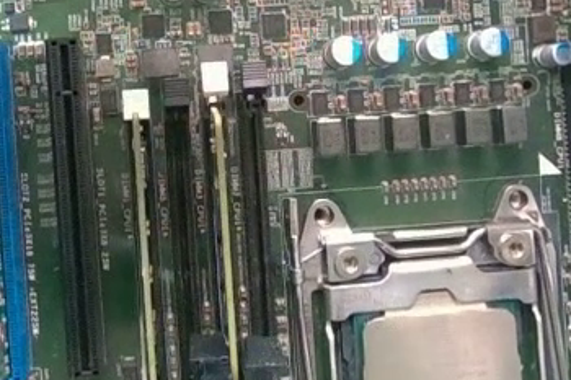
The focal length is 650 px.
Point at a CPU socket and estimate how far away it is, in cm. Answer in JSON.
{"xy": [441, 371], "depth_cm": 17.5}
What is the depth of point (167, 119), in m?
0.173
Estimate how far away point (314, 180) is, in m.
0.181
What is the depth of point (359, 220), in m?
0.181
